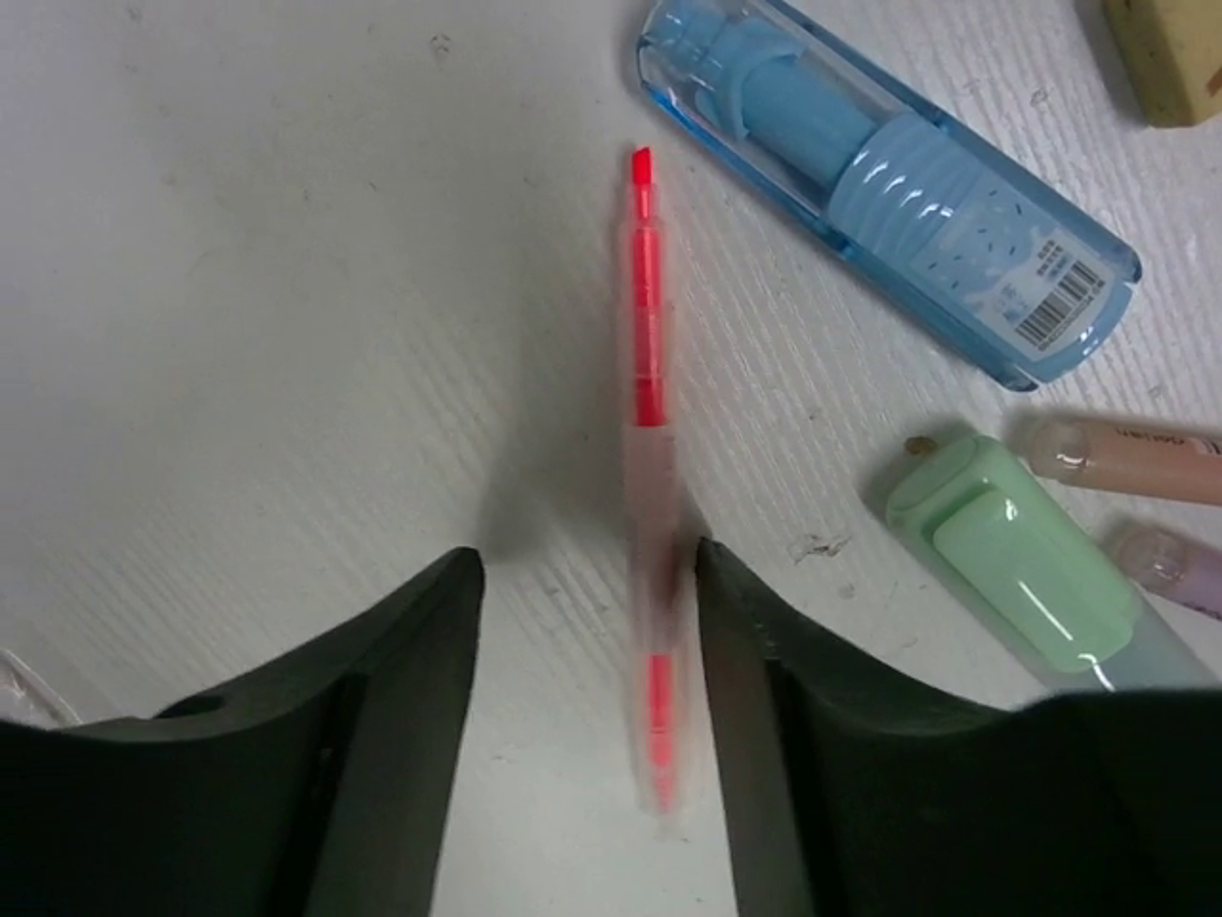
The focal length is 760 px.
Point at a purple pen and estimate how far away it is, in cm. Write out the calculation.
Position in the image: (1169, 566)
Edge pixels: (1155, 595), (1181, 533)
Apparent span = sqrt((1181 - 1155)**2 + (595 - 533)**2) = 67 px
True span ~ 1.2 cm
Depth = focal length * true span / apparent span = 760 * 1.2 / 67 = 13.6 cm
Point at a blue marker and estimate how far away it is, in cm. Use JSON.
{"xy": [879, 213], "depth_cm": 11.1}
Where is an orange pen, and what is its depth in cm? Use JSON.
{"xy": [1127, 455], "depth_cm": 12.5}
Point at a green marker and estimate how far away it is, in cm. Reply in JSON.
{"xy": [1032, 564], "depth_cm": 12.8}
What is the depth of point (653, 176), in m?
0.123
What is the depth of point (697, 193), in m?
0.124
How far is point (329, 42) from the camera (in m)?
0.121
